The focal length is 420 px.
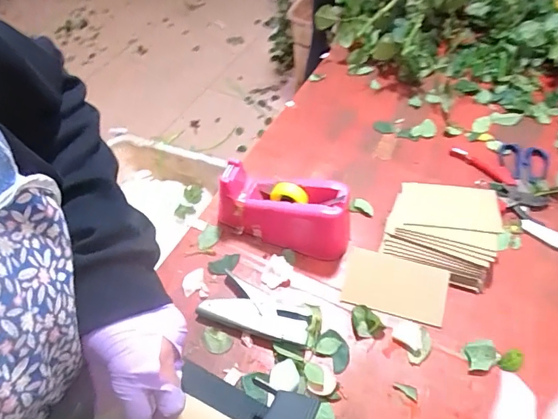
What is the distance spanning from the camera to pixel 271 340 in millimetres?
551

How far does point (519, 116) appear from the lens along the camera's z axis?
2.581 feet

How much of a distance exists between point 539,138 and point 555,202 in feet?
0.464

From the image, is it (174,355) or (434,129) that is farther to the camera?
(434,129)

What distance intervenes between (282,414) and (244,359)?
235 millimetres

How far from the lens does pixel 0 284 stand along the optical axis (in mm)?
245

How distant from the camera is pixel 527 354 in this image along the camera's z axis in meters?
0.544

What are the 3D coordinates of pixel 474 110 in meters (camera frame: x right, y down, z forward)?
(0.383, -0.194, 0.819)

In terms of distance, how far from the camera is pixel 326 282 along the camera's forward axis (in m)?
0.616

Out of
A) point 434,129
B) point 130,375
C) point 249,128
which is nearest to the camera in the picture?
point 130,375

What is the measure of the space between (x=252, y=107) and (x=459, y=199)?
1.521m

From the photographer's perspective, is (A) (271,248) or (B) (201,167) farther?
(B) (201,167)

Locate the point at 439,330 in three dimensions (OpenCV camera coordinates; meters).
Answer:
(0.217, 0.164, 0.566)

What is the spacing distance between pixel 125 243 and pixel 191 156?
98.3cm

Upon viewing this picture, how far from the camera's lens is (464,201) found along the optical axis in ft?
2.043

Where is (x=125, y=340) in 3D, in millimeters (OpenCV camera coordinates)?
(-123, 105, 340)

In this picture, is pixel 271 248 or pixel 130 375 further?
pixel 271 248

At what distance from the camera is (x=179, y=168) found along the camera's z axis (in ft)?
4.590

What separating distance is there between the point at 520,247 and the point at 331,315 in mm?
310

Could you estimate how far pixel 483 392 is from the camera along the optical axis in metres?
0.514

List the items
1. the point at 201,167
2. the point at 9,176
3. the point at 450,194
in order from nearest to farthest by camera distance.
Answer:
the point at 9,176 → the point at 450,194 → the point at 201,167

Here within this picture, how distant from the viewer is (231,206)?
2.075 feet

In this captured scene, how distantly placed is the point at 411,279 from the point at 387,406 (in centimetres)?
17.2
